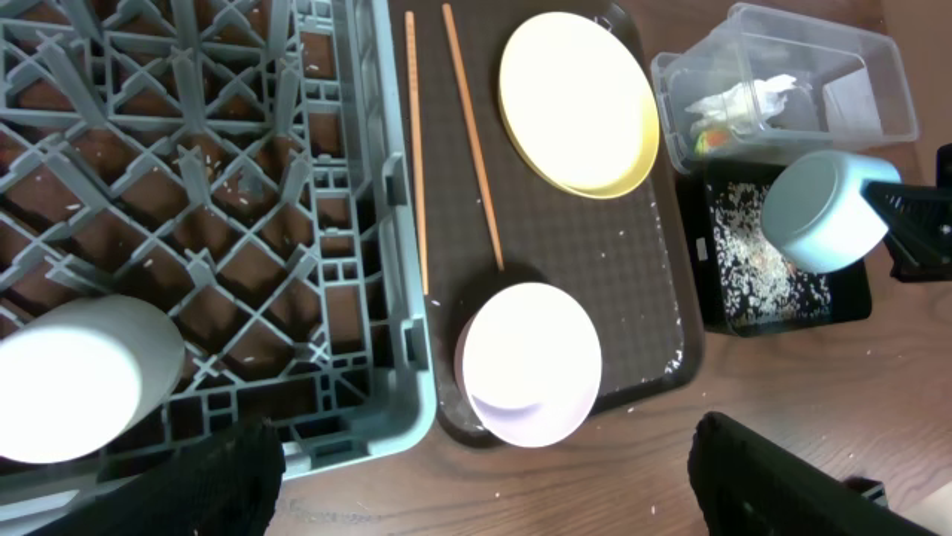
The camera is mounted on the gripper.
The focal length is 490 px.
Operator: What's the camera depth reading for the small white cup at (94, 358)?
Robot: about 7.9 inches
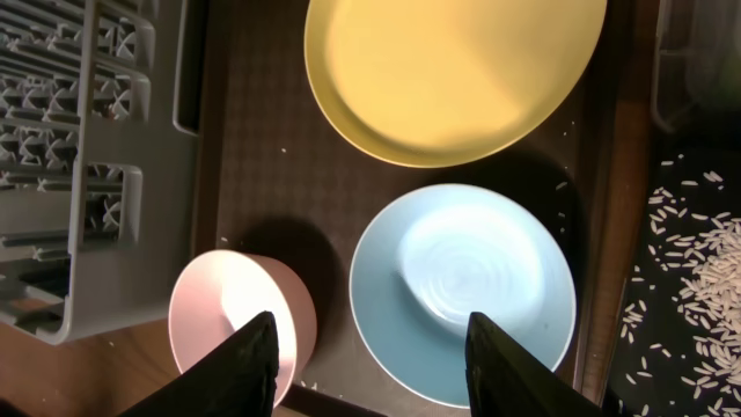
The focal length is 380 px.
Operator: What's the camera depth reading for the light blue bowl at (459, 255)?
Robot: about 9.5 inches
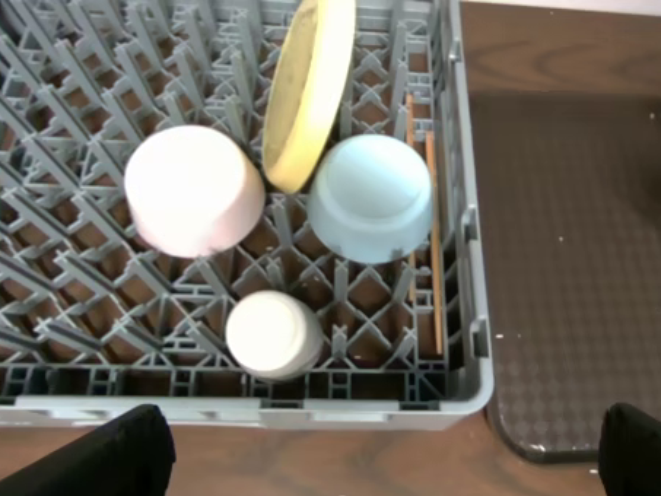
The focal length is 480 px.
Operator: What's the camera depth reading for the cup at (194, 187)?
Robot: about 15.2 inches
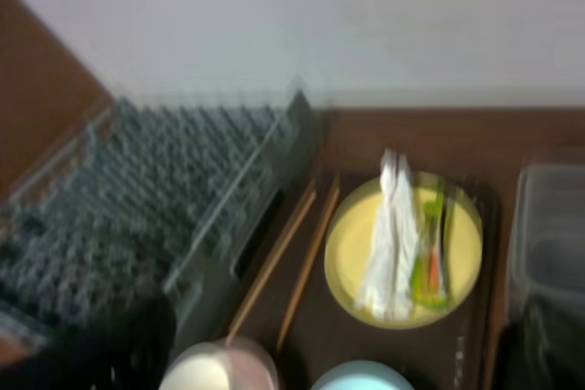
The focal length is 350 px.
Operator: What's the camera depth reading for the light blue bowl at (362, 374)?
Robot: about 12.5 inches
